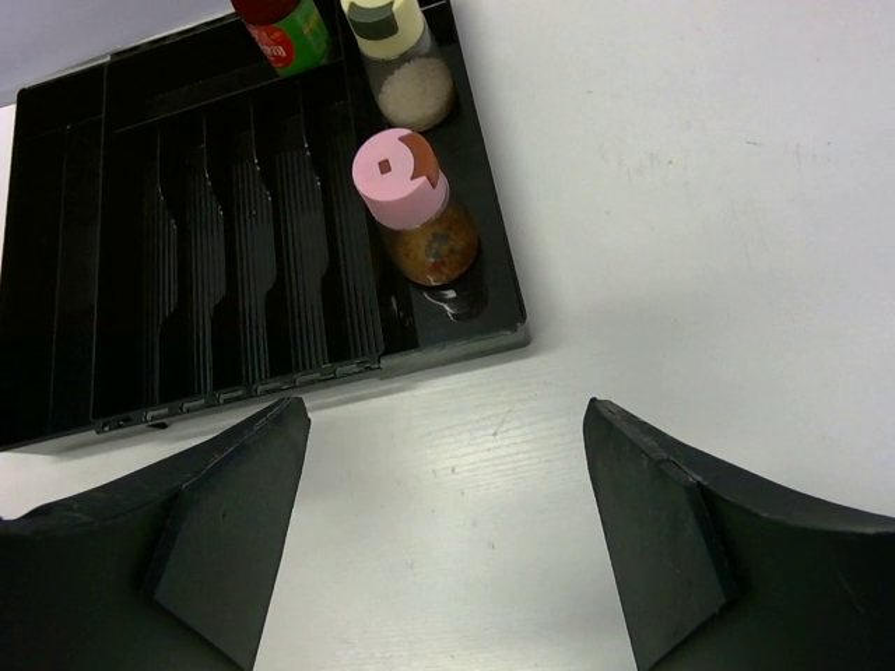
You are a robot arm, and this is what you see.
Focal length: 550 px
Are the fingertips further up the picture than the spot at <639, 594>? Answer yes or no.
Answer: Yes.
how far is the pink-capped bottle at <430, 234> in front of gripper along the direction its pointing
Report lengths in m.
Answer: About 0.186 m along the axis.
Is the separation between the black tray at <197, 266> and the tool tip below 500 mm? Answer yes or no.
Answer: Yes.
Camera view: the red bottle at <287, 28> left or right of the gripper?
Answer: Should be left.
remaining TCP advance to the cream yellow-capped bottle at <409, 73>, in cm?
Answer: Around 30.7 cm to go.
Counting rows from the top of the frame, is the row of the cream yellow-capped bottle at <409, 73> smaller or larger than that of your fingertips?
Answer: The row number is smaller for the cream yellow-capped bottle at <409, 73>.
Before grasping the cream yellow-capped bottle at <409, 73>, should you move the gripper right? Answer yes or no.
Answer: No.
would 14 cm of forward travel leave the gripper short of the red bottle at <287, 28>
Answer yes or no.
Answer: Yes.
